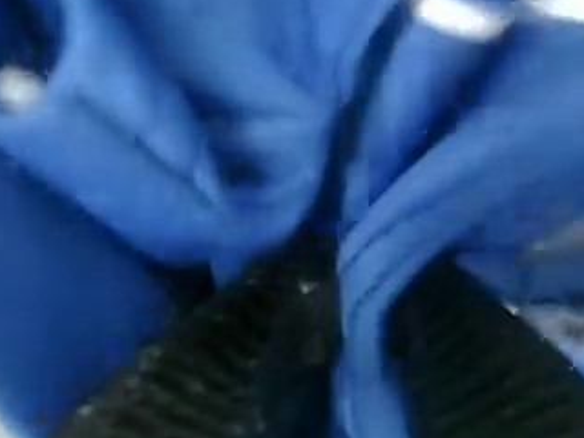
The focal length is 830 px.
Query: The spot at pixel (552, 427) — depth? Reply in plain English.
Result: Its depth is about 9.1 cm.
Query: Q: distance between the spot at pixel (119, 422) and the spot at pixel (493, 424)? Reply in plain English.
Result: Estimated: 4.1 cm.
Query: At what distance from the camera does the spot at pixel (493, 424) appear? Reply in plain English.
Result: Maybe 9.2 cm.
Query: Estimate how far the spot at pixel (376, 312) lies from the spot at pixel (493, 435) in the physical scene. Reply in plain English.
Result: I'd say 3.7 cm.
